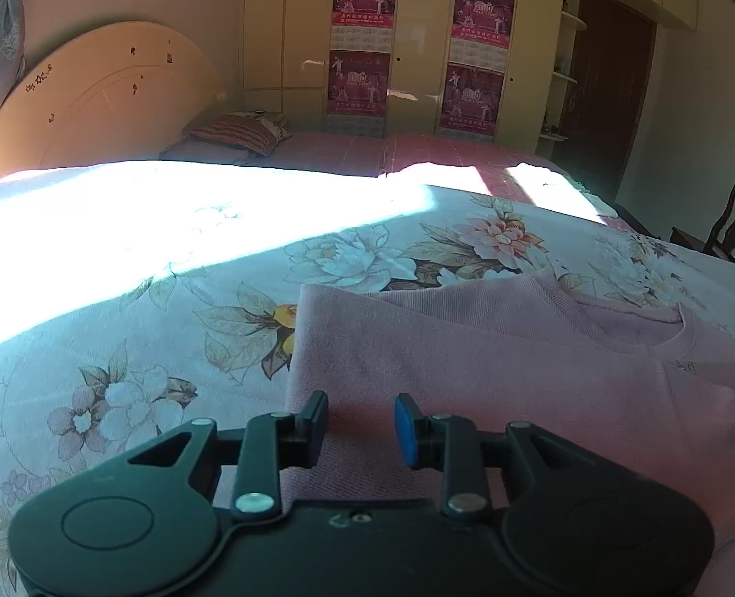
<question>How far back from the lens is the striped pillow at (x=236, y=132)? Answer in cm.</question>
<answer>141.7</answer>
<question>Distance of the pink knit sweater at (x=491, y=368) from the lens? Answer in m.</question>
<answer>0.201</answer>
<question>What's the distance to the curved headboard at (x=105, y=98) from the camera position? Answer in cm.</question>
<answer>84.5</answer>
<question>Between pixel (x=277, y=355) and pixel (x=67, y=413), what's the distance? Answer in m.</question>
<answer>0.140</answer>
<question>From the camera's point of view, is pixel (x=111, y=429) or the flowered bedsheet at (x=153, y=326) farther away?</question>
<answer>flowered bedsheet at (x=153, y=326)</answer>
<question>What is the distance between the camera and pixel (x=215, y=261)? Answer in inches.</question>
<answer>10.7</answer>
